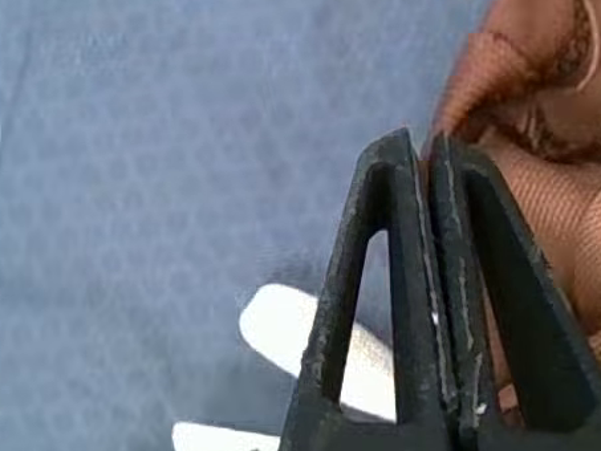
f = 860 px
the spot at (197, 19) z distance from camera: 21 cm.
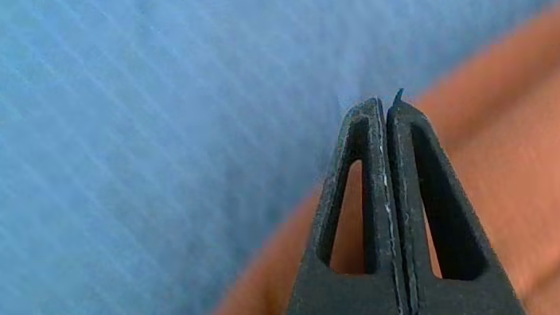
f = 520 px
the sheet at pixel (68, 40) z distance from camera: 14 cm.
